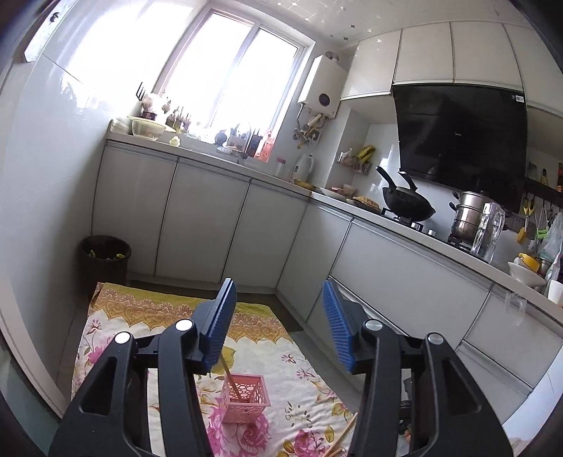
1. Is it the case that pixel (113,324) lies farther from the camera than pixel (200,57)? True or false?
False.
2. Report the depth value at pixel (202,230). Tell me briefly.
I'd say 110.6 cm.
3. Who is nearer to the camera, pixel (106,270) or pixel (335,89)? Tell me briefly.
It's pixel (106,270).
4. For this image, is pixel (365,235) less than 73 cm away from the camera? True or false?
False.
5. Estimate the distance from the camera to pixel (119,151). Tell me briefly.
Maybe 76.4 cm.
6. Can you measure pixel (106,270) to pixel (365,235)? Tell me briefly.
Roughly 113.7 cm in a straight line.
